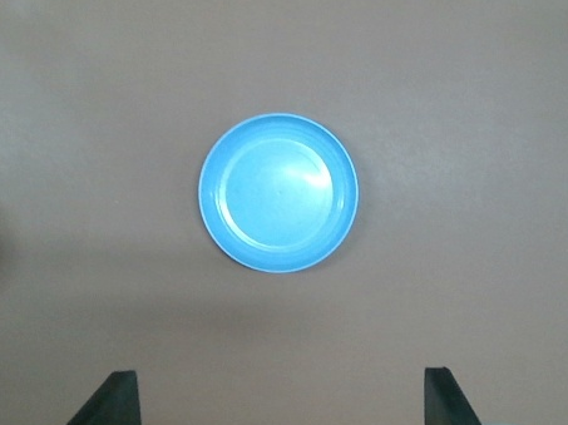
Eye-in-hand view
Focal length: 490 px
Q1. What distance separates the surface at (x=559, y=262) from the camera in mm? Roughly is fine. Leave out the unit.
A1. 611

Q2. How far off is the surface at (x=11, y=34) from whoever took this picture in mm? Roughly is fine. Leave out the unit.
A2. 637

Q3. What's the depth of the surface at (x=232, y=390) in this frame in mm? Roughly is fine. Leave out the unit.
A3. 636

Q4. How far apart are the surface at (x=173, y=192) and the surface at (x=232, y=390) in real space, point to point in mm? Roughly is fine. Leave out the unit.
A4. 267

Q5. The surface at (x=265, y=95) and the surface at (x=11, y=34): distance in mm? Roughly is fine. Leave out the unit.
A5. 336

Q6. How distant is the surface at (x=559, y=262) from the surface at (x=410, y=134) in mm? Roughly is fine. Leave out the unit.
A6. 258

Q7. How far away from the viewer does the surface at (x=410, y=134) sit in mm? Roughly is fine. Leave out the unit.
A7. 616

